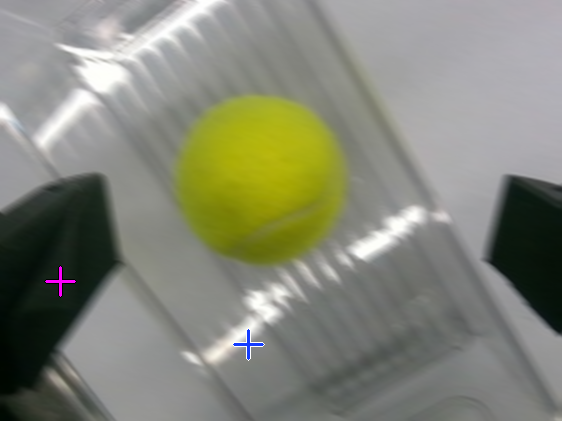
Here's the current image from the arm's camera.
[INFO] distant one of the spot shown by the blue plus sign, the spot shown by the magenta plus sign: the spot shown by the blue plus sign
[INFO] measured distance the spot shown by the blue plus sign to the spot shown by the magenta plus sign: 15 cm
